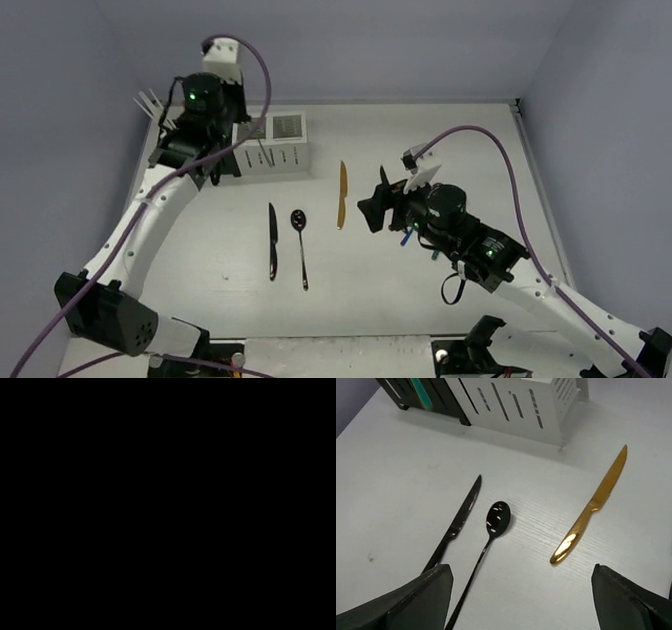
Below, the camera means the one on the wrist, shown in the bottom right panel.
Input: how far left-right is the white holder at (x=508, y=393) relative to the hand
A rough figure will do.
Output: It comes to 2 cm left.
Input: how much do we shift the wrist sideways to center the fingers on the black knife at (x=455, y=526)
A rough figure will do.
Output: 10 cm left, roughly.
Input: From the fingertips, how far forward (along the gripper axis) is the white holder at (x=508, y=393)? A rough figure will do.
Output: 34 cm forward.
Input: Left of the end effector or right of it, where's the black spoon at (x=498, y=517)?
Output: Left for the black spoon at (x=498, y=517).
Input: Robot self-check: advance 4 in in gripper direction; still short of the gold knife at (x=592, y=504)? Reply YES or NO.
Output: YES
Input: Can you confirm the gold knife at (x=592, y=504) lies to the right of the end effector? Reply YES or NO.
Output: YES
